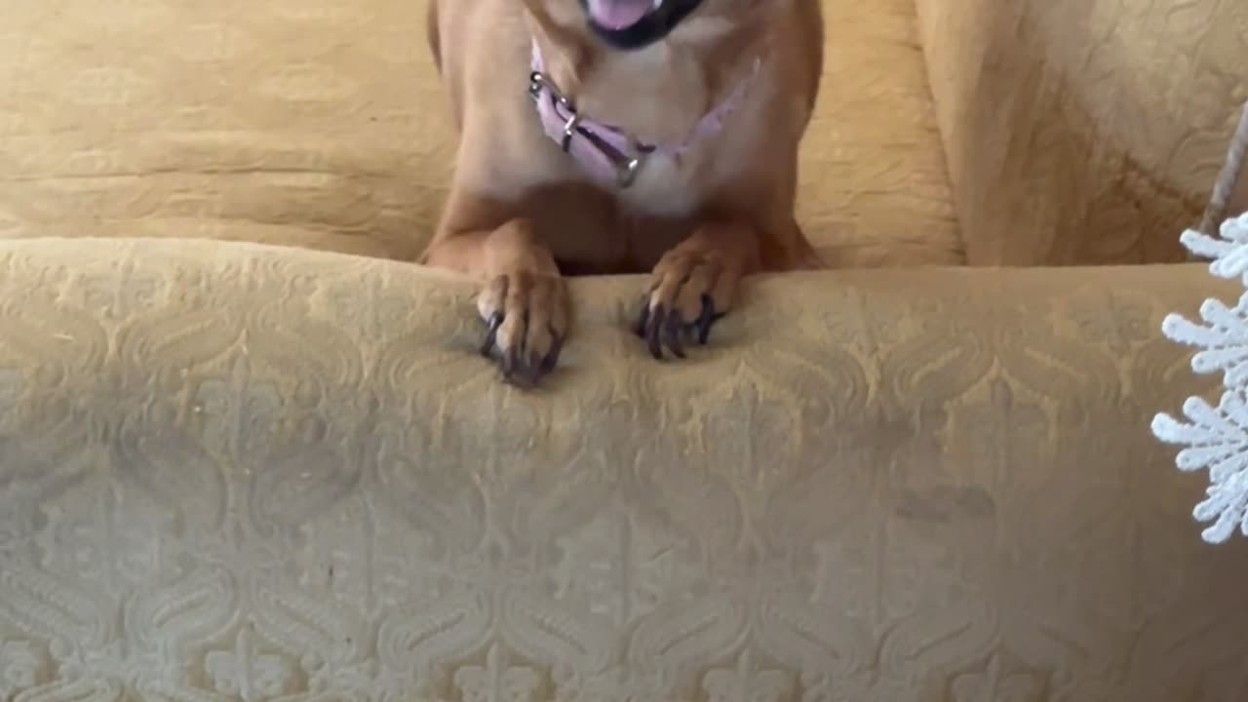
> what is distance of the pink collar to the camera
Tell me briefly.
Looks like 121.2 cm.
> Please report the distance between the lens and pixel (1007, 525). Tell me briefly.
Depth: 97.9 cm.
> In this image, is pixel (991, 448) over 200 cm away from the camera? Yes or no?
No.
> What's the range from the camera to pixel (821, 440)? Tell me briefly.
The camera is 97.6 cm from pixel (821, 440).
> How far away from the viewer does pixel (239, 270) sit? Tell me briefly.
Somewhere near 101.1 cm.
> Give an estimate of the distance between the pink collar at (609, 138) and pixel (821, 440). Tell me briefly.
Roughly 29.8 cm in a straight line.
